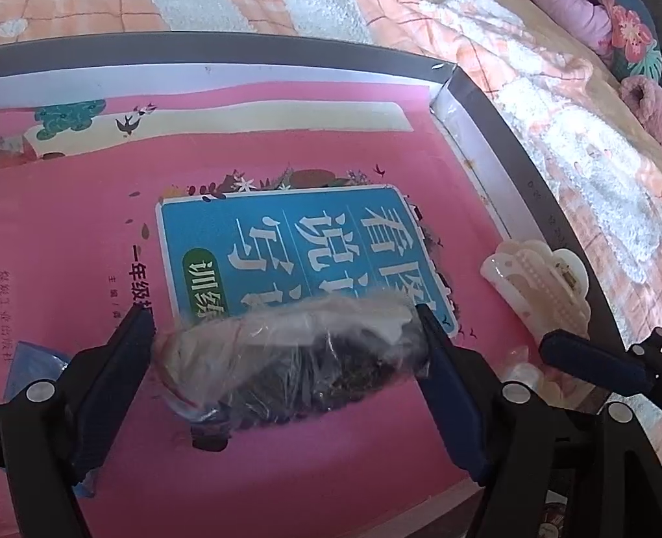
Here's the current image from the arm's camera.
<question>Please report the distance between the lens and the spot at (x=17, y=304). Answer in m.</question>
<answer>Around 0.111 m.</answer>
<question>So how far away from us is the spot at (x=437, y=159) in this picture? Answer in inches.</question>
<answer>Around 9.4 in.</answer>
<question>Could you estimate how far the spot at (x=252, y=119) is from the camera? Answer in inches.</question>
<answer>Around 7.6 in.</answer>
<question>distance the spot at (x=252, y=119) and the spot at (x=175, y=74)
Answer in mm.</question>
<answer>Around 47 mm.</answer>
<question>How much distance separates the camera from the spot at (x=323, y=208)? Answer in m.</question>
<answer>Around 0.181 m.</answer>
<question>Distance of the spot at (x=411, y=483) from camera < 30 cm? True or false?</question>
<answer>True.</answer>
